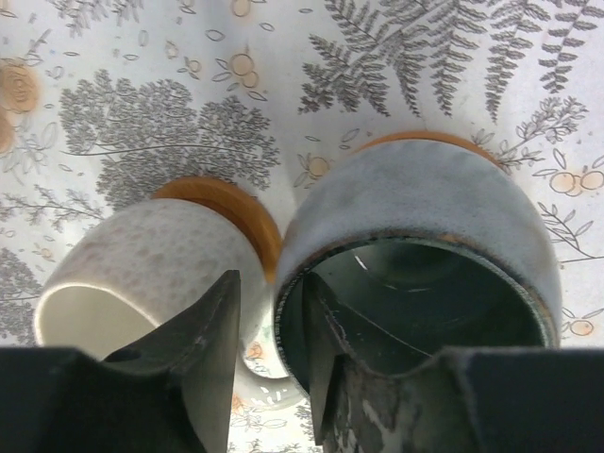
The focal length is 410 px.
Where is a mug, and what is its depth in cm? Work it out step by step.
Position in the image: (148, 260)
Edge pixels: (43, 292), (259, 260)
Size in the image = √((259 - 43)² + (292 - 260)²) = 218 px
Real size ≈ 9.2 cm
Depth = focal length × real size / size in the image = 410 × 9.2 / 218 = 17.3 cm
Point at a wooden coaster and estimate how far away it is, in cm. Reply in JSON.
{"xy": [209, 192], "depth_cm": 21.7}
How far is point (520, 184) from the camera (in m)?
0.18
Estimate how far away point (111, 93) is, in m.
0.22
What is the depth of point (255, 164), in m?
0.21
